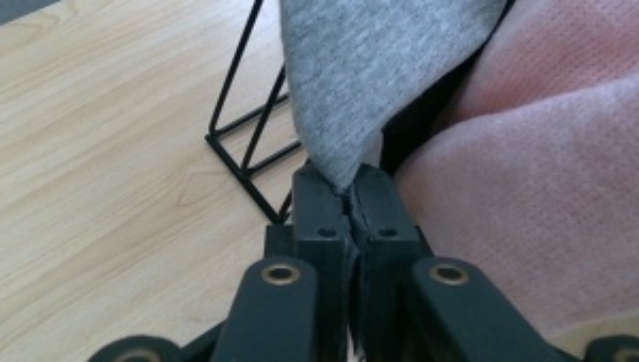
depth at the surface at (235, 86) (mm) = 260
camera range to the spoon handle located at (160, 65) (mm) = not in this picture
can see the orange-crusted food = no
